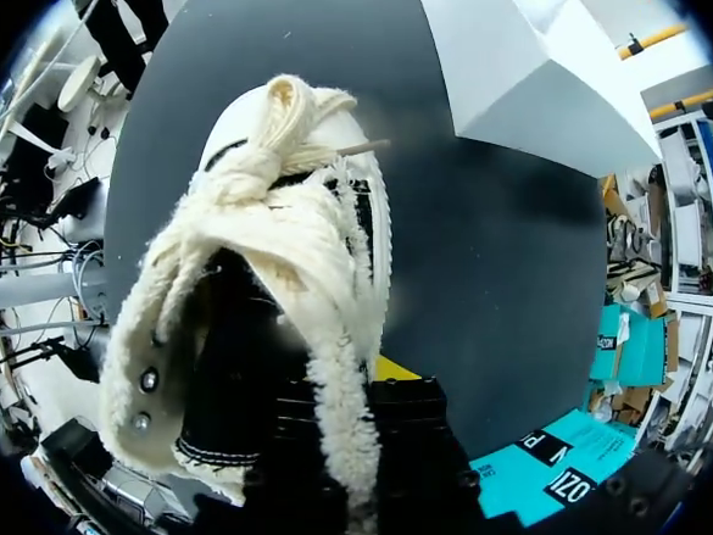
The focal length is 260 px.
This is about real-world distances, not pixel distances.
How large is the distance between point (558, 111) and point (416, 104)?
14.0 cm

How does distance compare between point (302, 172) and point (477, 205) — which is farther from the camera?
point (477, 205)

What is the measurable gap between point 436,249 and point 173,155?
0.272 m

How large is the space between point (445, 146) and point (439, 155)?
0.013 metres

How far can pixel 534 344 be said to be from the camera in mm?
242

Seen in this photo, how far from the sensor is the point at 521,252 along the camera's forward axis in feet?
0.770

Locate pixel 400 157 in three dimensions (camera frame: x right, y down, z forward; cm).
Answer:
(3.9, -9.9, 21.5)

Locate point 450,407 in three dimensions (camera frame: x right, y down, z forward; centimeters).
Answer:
(9.8, 14.9, 23.0)

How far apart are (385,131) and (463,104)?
84 mm

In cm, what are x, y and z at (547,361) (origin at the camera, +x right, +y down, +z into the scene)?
(24.5, 12.3, 24.6)

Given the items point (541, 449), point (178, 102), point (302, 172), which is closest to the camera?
point (302, 172)

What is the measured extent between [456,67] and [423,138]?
94 mm

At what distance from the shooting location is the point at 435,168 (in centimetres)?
21.9

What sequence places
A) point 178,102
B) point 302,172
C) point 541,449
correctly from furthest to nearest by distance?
1. point 541,449
2. point 178,102
3. point 302,172

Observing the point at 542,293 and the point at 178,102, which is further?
the point at 542,293

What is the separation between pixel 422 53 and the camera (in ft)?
0.696

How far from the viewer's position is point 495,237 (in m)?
0.230

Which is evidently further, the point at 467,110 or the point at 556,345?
the point at 556,345

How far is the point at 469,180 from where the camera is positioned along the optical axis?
22.4cm

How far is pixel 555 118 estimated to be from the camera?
0.476 feet

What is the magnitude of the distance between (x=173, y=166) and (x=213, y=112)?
0.065 m

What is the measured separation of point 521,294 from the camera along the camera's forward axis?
0.775 feet

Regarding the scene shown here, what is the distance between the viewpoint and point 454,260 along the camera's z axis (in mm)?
224
